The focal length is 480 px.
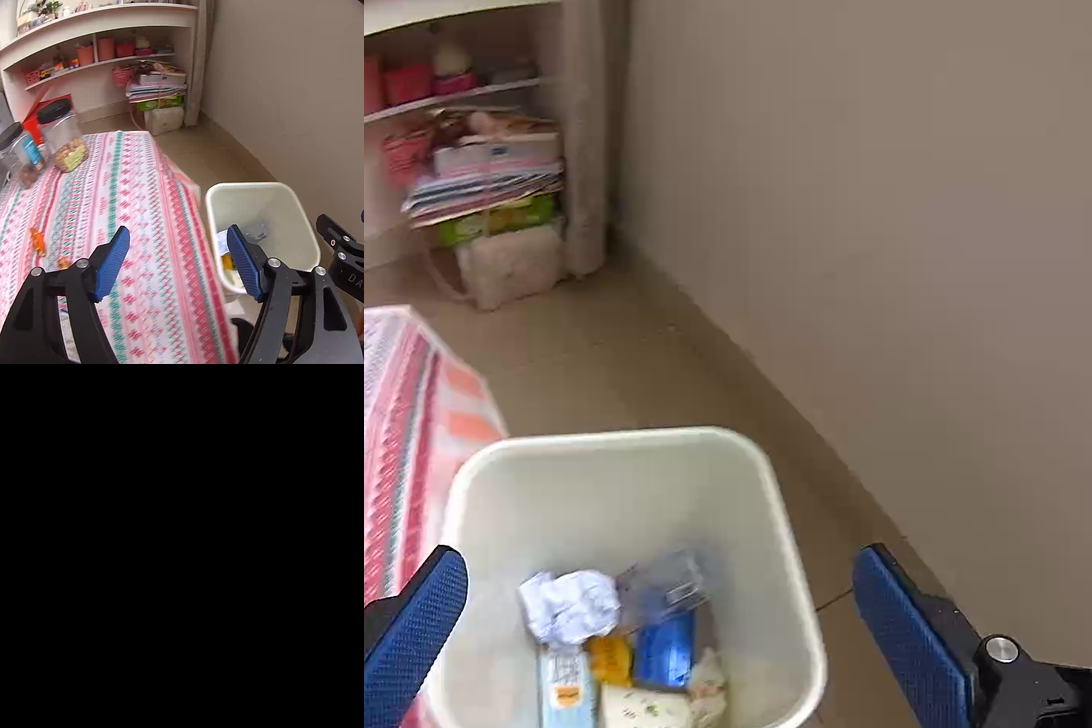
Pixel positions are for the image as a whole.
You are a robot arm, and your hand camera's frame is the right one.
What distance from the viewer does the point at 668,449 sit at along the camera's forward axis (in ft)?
1.132

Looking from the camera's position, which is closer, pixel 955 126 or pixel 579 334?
pixel 955 126

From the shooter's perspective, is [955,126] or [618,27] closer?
[955,126]

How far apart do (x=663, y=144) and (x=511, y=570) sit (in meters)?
0.721

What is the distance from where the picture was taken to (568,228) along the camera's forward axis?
912mm

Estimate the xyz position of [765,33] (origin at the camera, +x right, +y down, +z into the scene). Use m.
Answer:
(0.063, -0.420, 0.498)

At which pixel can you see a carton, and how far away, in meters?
(565, 694), 0.351 meters

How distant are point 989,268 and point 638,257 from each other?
73.5cm

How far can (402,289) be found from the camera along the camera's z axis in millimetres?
951

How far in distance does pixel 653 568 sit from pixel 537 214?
2.461 feet

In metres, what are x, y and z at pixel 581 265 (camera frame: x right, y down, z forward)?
(-0.303, -0.215, 0.958)

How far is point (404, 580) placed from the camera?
21.9 centimetres

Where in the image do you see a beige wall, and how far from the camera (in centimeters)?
[972,223], 36.6 centimeters

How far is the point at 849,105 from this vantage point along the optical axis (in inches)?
17.34

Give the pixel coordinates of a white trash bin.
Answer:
(790,554)

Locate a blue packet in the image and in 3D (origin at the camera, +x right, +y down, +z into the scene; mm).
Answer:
(665,647), at (-54, 275, 401)

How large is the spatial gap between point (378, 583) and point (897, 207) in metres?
0.526

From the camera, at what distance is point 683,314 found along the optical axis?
0.858m

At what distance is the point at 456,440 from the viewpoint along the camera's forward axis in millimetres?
374

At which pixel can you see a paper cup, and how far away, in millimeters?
[647,714], 333 millimeters

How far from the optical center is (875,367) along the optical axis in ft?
1.666

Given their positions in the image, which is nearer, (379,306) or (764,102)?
(764,102)

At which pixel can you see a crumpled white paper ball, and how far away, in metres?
[571, 604], 0.375 metres
